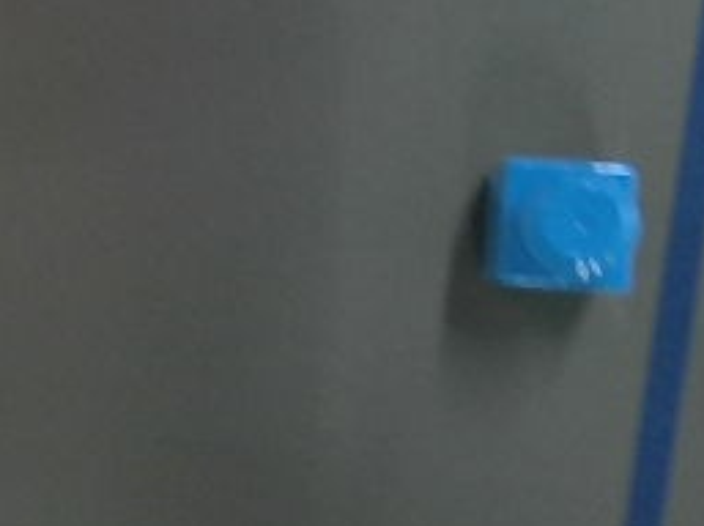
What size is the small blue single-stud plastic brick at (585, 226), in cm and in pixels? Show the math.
Physical size ≈ 3.6 cm
Edges: (490, 220), (640, 230)
Apparent size = √((640 - 490)² + (230 - 220)²) = 150 px
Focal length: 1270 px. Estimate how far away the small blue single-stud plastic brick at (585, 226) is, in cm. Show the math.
Depth = focal length · physical size / apparent size = 1270 · 3.6 / 150 = 30.5 cm
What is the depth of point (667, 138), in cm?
34.6
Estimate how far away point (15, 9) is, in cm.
36.5
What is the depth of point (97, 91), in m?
0.361
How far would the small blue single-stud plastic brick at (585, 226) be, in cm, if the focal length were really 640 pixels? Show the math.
Depth = focal length · physical size / apparent size = 640 · 3.6 / 150 = 15.4 cm
